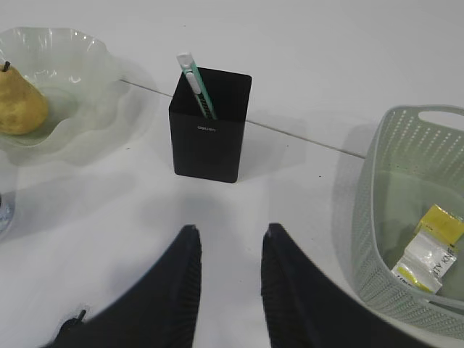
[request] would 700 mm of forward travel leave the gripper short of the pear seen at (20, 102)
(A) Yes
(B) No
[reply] (B)
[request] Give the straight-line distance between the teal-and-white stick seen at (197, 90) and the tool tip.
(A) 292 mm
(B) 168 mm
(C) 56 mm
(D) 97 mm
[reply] (A)
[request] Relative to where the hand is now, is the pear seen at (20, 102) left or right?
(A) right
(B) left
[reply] (B)
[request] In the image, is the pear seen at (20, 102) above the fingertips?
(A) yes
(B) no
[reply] (A)
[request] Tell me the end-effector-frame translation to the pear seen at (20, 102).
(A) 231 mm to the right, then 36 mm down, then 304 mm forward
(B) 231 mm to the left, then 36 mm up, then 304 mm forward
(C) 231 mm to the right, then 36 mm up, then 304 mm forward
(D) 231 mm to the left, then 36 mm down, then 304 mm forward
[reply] (D)
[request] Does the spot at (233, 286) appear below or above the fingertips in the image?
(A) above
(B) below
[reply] (B)
